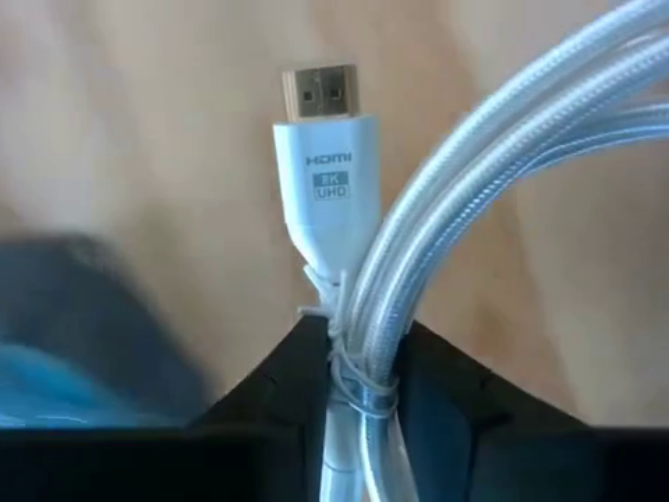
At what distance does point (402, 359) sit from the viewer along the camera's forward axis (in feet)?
0.297

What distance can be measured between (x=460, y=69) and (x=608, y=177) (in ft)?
0.189

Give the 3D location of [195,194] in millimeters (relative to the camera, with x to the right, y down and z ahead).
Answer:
(-60, -24, 194)

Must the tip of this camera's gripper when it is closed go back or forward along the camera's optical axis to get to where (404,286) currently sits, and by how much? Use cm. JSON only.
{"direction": "back", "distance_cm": 2.0}

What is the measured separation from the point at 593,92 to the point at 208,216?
15.2cm

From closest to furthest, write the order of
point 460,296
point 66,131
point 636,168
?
point 636,168, point 460,296, point 66,131

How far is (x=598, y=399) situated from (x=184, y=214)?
175 millimetres

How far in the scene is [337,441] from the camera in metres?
0.095

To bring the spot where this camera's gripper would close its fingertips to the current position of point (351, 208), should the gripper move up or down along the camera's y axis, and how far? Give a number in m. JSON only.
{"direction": "up", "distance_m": 0.030}

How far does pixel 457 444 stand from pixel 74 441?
0.050m

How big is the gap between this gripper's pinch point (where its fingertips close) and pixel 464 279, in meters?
0.067

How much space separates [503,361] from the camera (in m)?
0.163

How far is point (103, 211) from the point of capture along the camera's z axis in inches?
8.42

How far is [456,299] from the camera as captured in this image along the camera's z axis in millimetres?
164

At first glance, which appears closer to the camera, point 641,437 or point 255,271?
point 641,437

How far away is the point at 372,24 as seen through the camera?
0.157 metres

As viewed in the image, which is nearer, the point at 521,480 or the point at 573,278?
the point at 521,480

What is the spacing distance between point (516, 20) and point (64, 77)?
19.5cm

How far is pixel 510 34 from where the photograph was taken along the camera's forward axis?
14.3cm

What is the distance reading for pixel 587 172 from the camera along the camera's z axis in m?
0.143

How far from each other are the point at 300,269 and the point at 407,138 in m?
0.066

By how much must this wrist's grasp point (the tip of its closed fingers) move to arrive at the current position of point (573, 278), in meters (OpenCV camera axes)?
(0.072, -0.011, 0.040)

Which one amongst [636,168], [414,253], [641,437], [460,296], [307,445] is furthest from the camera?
[460,296]

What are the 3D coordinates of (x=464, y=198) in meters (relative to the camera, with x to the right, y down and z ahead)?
(0.024, -0.010, 0.085)

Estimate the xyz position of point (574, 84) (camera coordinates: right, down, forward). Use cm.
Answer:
(4.3, -3.0, 8.2)

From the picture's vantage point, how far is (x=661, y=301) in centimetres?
14.3

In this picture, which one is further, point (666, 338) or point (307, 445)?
point (666, 338)
